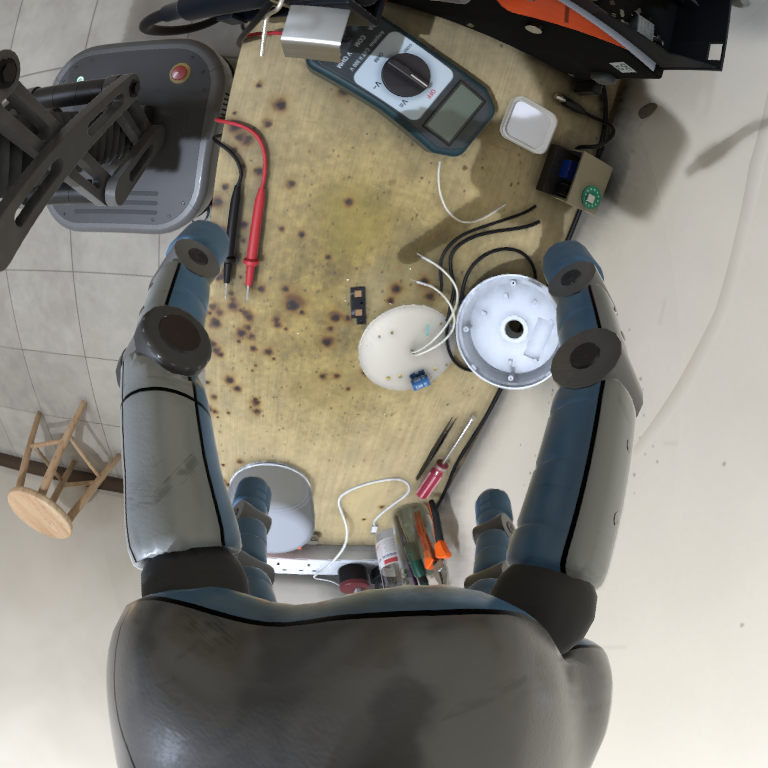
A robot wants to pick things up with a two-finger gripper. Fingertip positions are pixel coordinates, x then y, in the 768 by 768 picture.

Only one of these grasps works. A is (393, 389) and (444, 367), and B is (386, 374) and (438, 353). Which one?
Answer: A

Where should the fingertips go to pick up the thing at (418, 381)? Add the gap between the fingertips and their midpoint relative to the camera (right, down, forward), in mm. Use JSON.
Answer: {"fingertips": [[420, 391], [421, 364]], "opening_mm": 36, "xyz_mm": [40, -6, 403]}

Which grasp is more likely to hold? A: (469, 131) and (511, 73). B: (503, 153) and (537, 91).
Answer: B

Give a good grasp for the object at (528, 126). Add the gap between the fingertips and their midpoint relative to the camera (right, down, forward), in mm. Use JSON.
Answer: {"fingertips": [[519, 158], [534, 91]], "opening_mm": 67, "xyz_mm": [124, -225, 258]}

